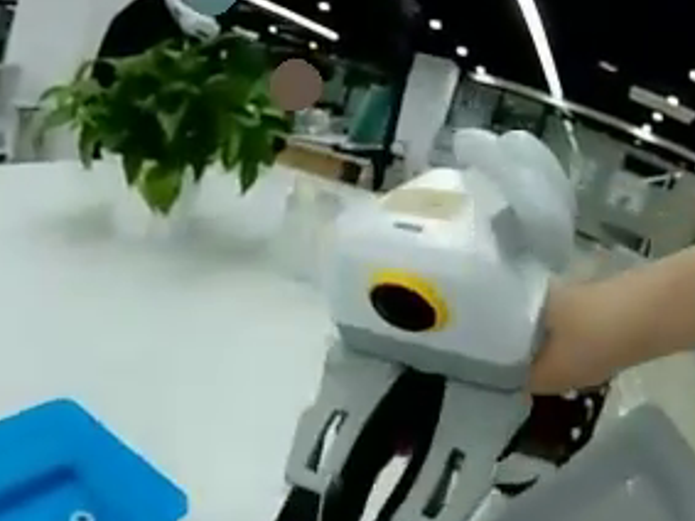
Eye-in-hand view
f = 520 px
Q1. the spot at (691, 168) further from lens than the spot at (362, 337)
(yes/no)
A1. yes

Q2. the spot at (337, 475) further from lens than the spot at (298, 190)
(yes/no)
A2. no

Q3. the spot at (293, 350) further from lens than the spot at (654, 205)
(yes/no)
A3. no

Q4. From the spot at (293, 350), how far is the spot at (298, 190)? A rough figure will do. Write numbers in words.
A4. eleven inches

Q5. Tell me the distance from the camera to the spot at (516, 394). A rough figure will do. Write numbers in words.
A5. seven inches

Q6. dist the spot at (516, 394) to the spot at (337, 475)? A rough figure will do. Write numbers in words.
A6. three inches

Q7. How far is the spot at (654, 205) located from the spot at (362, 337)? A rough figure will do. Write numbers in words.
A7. two hundred eleven inches

